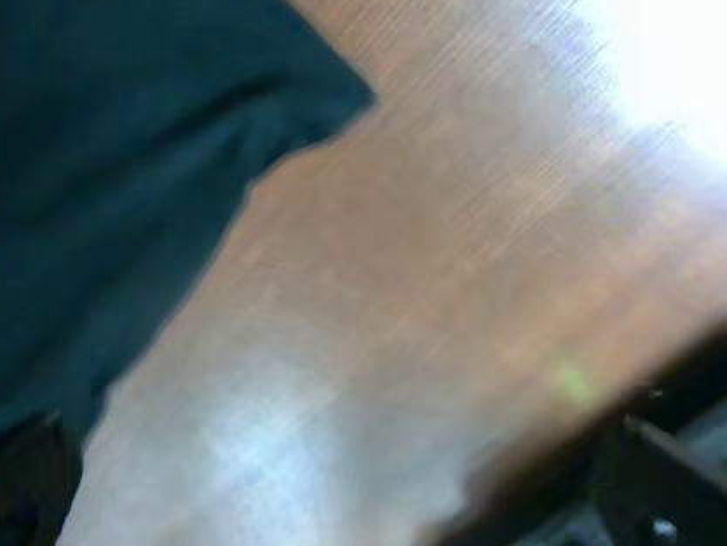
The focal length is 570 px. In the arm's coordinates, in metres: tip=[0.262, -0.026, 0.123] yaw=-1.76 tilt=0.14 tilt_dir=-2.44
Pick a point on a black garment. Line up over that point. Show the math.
Black garment: at (56, 79)
Spot straight below the gripper: (300, 156)
Offset right in the image ≈ -0.080 m
Offset up in the image ≈ 0.030 m
Image right, in the arm's axes = (cos(yaw), sin(yaw)) = (cos(-1.76), sin(-1.76)) = (-0.188, -0.982)
Image up, in the arm's axes = (-sin(yaw), cos(yaw)) = (0.982, -0.188)
Move = offset right × image right + offset up × image up = -0.080 × (-0.188, -0.982) + 0.030 × (0.982, -0.188) = (0.044, 0.073) m
Goal = tip + move = (0.262, -0.026) + (0.044, 0.073) = (0.306, 0.047) m
Distance to move = √(0.044² + 0.073²) = 0.085 m
Already lined up (within 0.02 m)? 0.085 ≥ 0.02, so no
